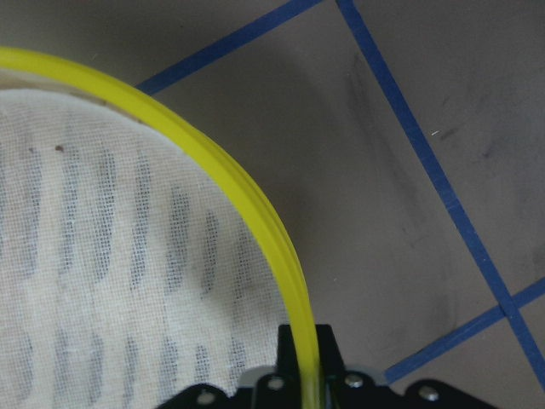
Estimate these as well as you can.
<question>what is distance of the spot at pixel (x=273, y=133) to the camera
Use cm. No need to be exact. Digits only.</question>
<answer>25</answer>
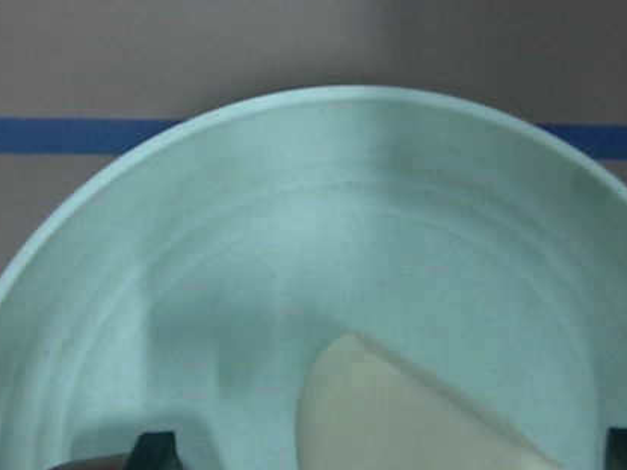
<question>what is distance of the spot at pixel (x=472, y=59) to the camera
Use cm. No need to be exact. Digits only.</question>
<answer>19</answer>
